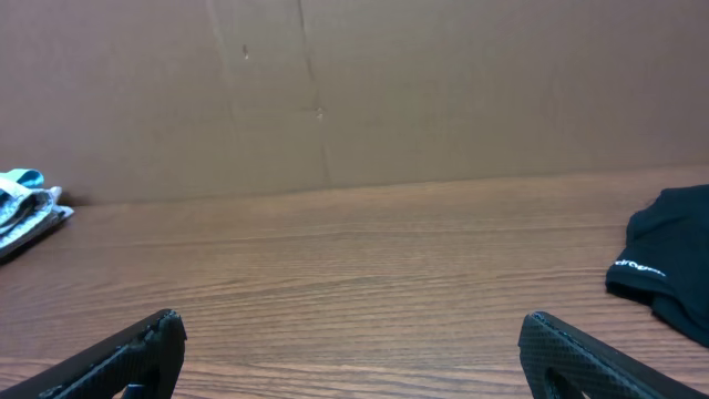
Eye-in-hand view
remaining fingertip advance to the black fabric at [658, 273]? Measure in centimeters.
About 20.1 cm.
The black fabric sideways from the fingers: how far? Measure in centimeters.
Right by 28.3 cm.
